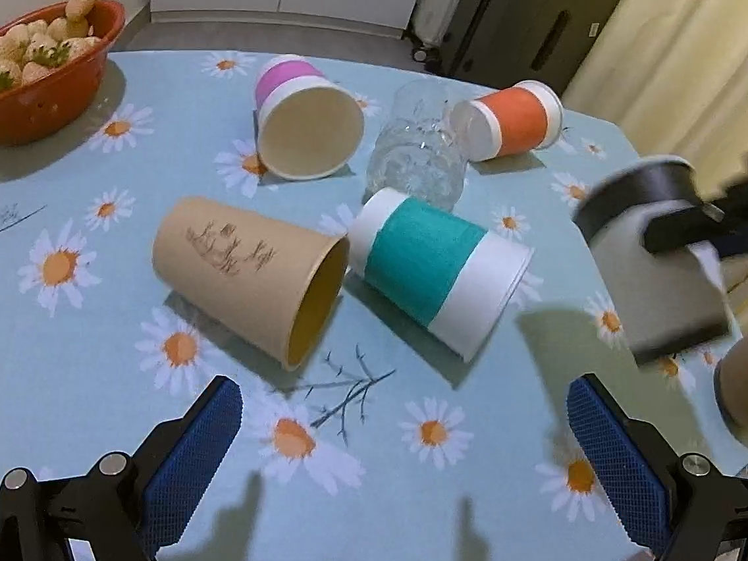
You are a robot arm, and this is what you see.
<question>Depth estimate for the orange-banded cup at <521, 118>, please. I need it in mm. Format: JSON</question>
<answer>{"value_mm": 332}</answer>
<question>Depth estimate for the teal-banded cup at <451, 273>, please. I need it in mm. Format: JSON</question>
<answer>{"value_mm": 198}</answer>
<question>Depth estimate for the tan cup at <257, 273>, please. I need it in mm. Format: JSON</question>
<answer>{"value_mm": 162}</answer>
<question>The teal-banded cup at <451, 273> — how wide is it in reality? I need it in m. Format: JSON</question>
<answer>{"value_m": 0.06}</answer>
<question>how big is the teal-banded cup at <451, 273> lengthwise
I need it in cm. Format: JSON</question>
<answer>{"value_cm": 9}</answer>
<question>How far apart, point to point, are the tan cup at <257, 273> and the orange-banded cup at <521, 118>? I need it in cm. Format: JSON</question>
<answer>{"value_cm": 27}</answer>
